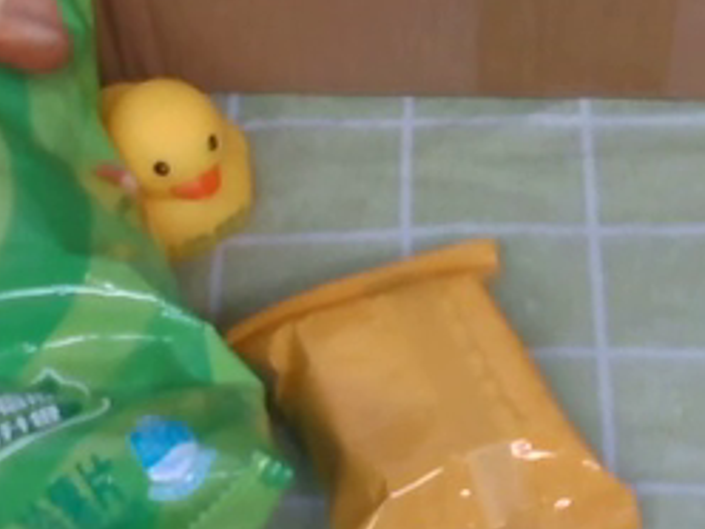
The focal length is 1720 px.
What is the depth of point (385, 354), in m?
0.38
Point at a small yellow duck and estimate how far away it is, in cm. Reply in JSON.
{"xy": [186, 157], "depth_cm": 41.4}
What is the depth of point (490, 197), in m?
0.45
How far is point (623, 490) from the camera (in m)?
0.38
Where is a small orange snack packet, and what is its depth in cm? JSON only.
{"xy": [456, 470], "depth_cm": 36.9}
